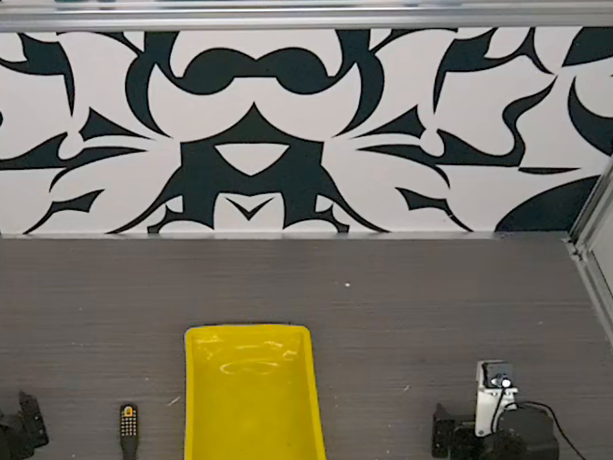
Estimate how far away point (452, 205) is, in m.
1.240
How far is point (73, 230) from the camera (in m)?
1.267
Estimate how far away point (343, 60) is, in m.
1.035
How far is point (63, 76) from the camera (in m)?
1.047
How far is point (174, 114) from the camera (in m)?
1.096
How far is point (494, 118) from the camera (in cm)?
110.3
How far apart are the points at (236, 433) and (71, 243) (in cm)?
46.2
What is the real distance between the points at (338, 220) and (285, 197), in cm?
11.4
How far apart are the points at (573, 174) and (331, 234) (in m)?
0.413
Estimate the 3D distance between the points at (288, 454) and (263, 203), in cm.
46.5
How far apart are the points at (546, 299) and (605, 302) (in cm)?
12.0
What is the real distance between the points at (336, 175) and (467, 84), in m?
0.249
